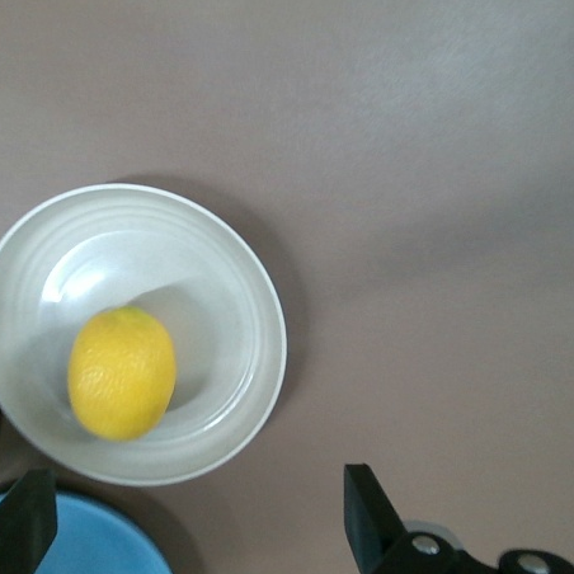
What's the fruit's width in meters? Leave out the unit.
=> 0.061
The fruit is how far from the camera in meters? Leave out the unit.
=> 0.269
